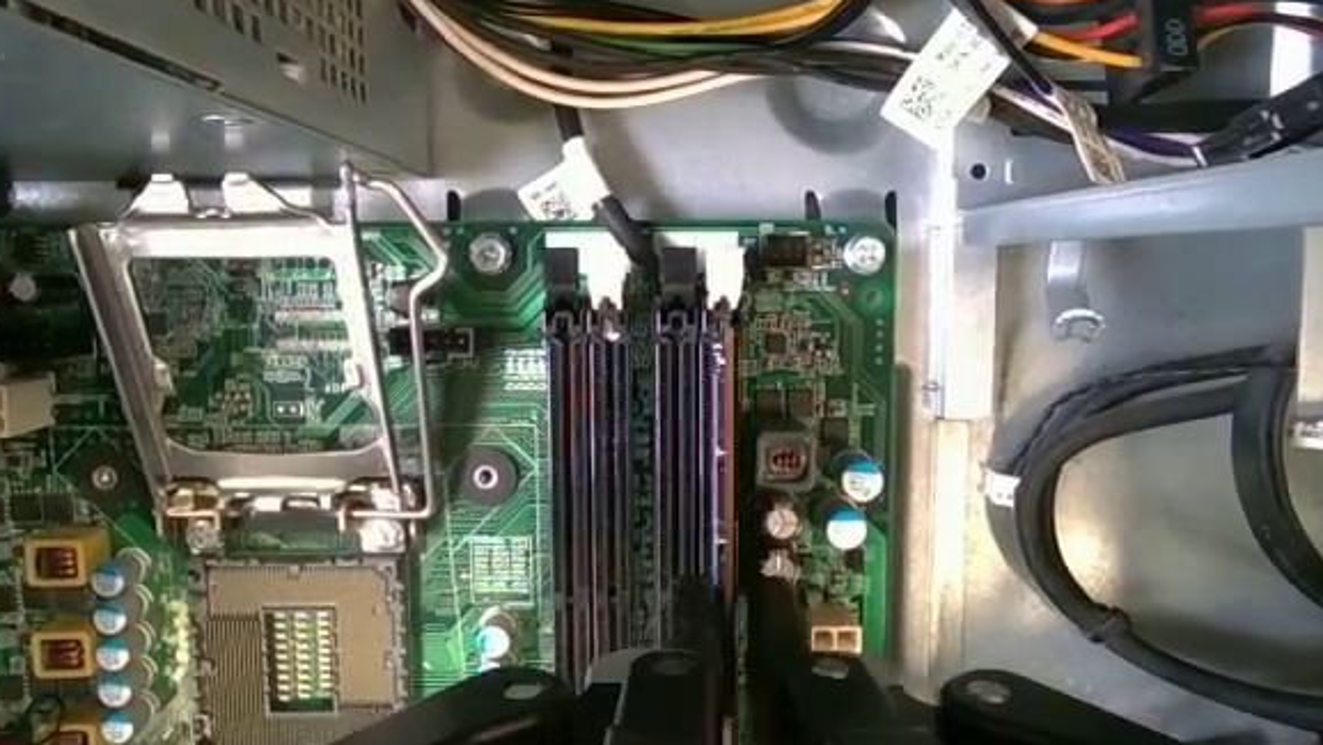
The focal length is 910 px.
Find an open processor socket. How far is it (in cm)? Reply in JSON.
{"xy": [296, 633], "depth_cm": 17.9}
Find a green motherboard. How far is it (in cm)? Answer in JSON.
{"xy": [482, 553], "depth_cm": 17.9}
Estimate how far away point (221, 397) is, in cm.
17.3
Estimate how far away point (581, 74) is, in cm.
16.9
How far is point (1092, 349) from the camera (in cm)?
19.2
